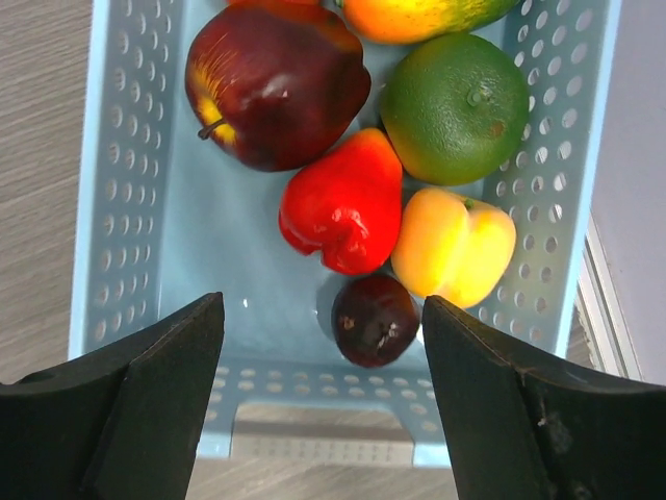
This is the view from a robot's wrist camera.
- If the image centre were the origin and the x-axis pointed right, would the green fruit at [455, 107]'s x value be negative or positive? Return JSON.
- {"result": "positive"}
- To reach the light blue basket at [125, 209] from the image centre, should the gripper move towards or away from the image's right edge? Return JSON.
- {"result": "away from"}
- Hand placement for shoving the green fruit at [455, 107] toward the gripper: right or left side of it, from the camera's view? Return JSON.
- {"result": "right"}
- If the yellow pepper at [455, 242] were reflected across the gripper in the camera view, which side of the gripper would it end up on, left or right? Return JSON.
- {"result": "left"}
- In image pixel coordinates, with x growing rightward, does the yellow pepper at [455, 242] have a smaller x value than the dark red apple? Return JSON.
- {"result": "no"}
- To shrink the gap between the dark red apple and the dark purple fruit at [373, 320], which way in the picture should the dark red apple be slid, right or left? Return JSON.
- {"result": "right"}
